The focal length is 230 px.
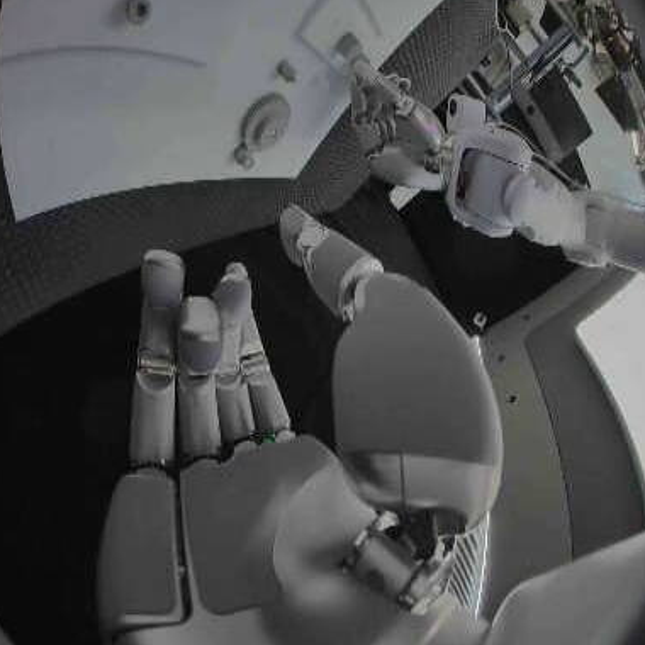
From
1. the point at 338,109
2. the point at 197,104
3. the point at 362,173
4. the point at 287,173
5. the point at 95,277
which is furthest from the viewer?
the point at 362,173

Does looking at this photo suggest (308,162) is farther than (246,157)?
Yes

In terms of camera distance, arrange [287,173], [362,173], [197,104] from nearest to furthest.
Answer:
[197,104]
[287,173]
[362,173]

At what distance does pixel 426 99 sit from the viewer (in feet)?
1.482

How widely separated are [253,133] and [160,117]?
10.1 cm

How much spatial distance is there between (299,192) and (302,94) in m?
0.243

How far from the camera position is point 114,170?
11.8 centimetres

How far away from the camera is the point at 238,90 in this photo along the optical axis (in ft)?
0.503

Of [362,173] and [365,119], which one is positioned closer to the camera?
[365,119]

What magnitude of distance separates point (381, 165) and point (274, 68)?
0.515 ft

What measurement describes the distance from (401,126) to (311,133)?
0.464 ft

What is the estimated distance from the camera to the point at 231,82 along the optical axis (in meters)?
0.141

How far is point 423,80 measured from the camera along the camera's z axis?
1.172 feet

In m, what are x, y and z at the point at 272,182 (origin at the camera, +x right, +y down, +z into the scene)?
(-0.079, -0.185, 0.343)

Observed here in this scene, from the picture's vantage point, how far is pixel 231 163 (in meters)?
0.228

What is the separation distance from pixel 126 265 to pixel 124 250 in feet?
0.089

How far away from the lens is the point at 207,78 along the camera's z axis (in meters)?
0.123

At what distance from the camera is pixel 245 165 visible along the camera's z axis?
0.224 meters

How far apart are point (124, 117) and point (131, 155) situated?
0.032 meters

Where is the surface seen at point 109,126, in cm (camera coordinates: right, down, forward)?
(-14.5, -10.9, 8.9)

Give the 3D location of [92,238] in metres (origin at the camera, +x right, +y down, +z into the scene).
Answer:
(-0.222, -0.063, 0.144)

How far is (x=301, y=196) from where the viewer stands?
0.475 metres
